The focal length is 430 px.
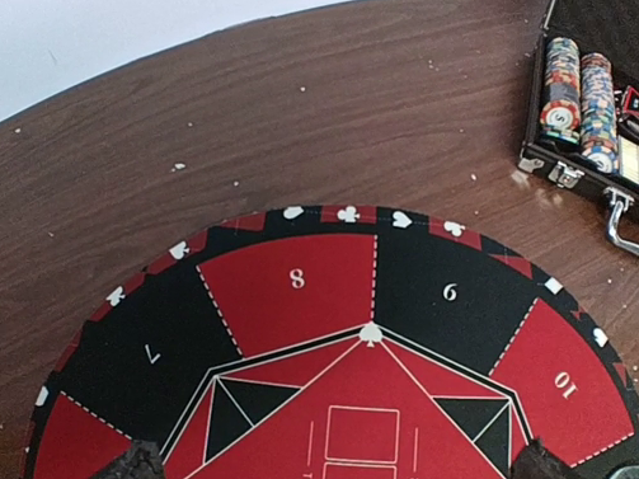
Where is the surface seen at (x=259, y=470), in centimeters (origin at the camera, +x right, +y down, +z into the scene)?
(-3.8, 14.4, 23.9)

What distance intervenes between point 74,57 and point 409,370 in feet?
1.463

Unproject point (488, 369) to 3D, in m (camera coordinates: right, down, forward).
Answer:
(0.117, 0.089, 0.270)

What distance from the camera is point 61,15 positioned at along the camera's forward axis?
0.340m

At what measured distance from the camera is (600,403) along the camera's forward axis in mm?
255

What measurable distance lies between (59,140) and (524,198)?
0.441 metres

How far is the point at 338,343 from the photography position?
0.279m

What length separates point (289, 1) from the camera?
0.449 meters

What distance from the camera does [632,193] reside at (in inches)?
12.17

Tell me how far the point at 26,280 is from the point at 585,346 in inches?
17.66

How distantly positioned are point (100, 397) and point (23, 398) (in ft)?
0.233

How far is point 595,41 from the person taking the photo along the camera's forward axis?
403mm

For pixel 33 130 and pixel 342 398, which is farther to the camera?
pixel 33 130

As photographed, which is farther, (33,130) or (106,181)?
(33,130)

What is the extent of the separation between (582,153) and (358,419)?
0.977ft

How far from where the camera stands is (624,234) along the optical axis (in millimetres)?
327

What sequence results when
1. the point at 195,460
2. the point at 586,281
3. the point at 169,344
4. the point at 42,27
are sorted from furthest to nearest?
the point at 42,27, the point at 586,281, the point at 169,344, the point at 195,460

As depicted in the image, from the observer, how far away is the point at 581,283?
0.304 m

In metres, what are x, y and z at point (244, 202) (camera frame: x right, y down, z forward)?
(-0.059, -0.029, 0.331)

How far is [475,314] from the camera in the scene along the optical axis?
11.38 inches

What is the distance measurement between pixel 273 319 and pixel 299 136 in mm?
164

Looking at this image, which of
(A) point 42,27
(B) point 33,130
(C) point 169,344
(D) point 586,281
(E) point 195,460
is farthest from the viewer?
(B) point 33,130

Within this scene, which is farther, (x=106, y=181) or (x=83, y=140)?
(x=83, y=140)
